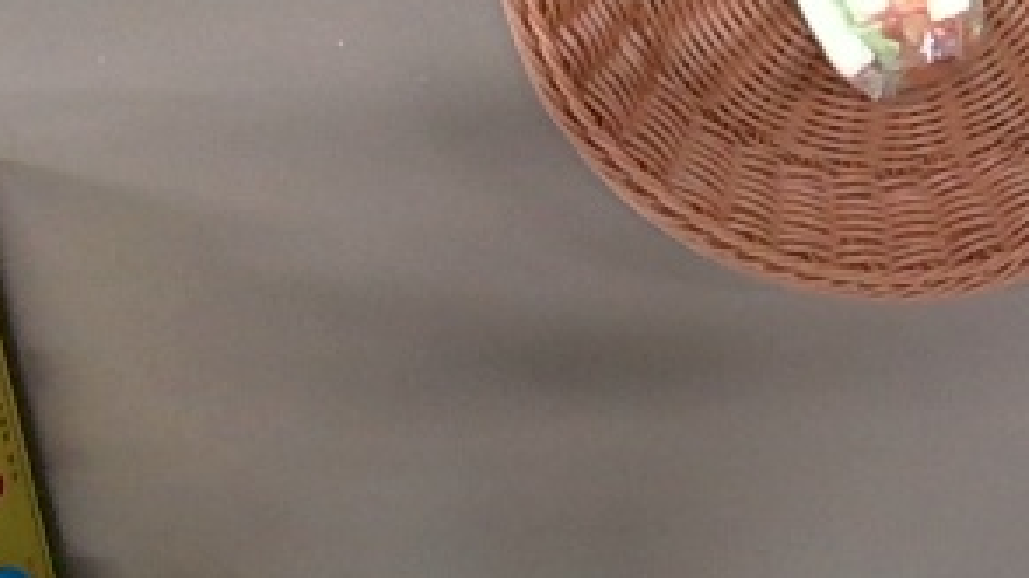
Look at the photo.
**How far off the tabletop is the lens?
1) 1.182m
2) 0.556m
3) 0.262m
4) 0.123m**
2

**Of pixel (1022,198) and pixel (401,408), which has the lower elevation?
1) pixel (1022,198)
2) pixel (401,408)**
2

